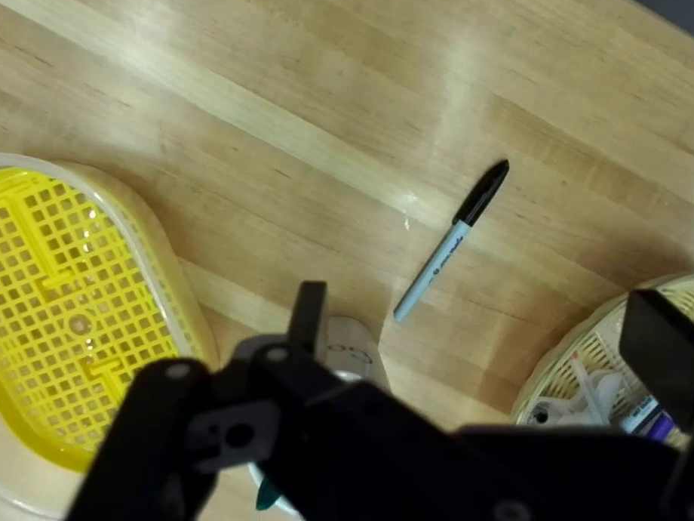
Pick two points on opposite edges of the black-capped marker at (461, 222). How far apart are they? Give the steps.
True size ≈ 14.1 cm
Endpoints: (394, 318), (506, 159)
Size in the image = √((506 - 394)² + (318 - 159)²) = 194 px
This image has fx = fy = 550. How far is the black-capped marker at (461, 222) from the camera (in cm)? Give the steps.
Depth = focal length × true size / size in the image = 550 × 14.1 / 194 = 40.0 cm
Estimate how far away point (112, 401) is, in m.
0.415
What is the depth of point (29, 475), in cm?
39.9
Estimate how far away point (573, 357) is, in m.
0.399
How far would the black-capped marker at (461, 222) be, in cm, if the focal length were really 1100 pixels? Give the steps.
Depth = focal length × true size / size in the image = 1100 × 14.1 / 194 = 79.9 cm
